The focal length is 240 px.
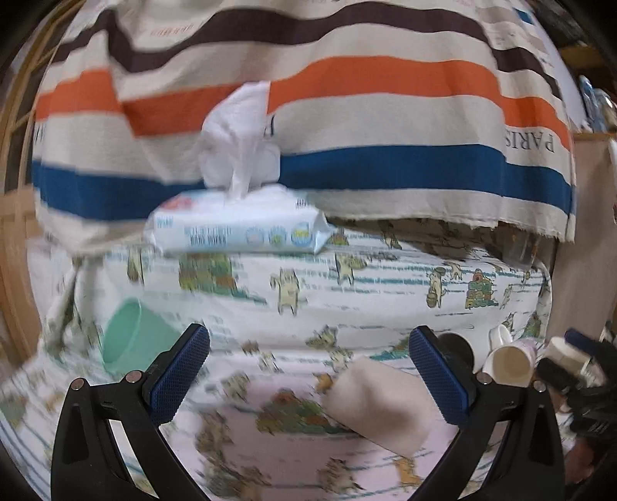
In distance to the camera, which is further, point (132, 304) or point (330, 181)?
point (330, 181)

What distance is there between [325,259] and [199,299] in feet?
0.522

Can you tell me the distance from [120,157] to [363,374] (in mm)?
372

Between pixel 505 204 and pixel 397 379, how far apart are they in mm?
366

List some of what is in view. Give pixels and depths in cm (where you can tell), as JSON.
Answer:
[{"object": "cat-print cloth", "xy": [386, 278], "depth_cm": 27.8}, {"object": "beige cup", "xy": [511, 365]}]

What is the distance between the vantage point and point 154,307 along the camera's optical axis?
260mm

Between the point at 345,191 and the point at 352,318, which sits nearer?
the point at 352,318

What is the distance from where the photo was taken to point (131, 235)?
0.261 meters

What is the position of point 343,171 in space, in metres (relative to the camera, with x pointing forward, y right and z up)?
(0.307, 0.049, 0.117)

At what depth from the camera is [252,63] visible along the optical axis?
242 millimetres

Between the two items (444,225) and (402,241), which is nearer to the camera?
(402,241)

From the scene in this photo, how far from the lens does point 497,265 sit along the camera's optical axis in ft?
1.059

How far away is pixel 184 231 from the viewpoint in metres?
0.228

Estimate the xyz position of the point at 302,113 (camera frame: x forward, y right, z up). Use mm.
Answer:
(277, -7, 194)

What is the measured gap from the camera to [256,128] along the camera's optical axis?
22.7 centimetres

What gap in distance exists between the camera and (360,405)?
176mm

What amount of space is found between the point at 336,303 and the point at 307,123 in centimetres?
23.5

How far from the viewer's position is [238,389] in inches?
9.16
